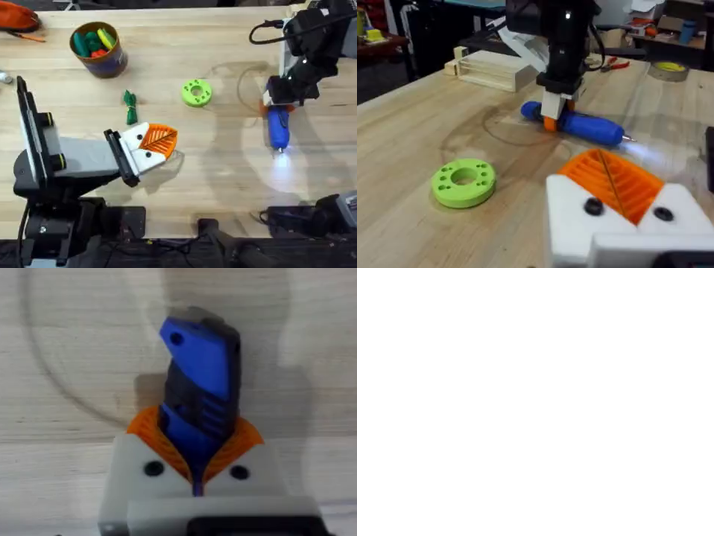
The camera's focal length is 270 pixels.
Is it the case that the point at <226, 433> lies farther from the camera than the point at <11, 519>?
No
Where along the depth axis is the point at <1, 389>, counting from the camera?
7.4 inches
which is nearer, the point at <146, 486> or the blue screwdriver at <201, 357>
The point at <146, 486>
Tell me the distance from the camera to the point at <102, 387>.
7.4 inches
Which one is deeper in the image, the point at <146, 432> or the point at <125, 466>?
The point at <146, 432>
